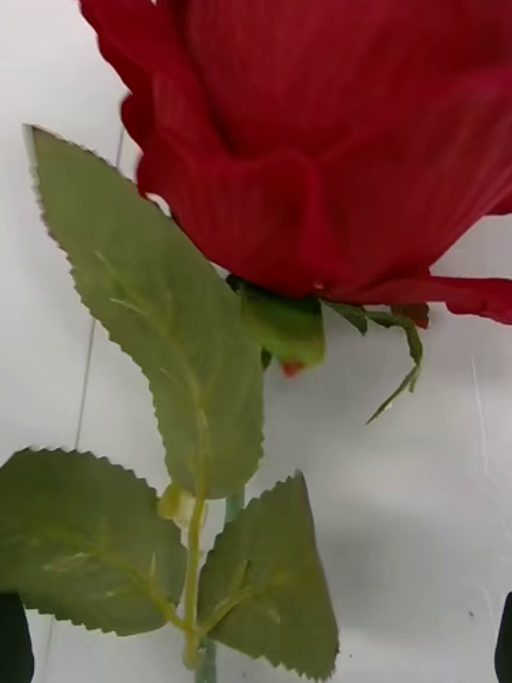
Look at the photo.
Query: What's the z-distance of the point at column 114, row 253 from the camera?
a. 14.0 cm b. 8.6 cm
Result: b.
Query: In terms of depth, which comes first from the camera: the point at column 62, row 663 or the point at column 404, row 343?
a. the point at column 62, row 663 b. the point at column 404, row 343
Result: b.
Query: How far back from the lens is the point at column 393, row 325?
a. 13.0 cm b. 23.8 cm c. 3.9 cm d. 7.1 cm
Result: a.
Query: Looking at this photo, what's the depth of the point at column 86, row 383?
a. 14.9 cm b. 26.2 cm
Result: a.
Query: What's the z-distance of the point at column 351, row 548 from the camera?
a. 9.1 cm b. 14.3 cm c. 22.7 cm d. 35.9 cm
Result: b.
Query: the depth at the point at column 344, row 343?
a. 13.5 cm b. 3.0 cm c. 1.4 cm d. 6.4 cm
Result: a.
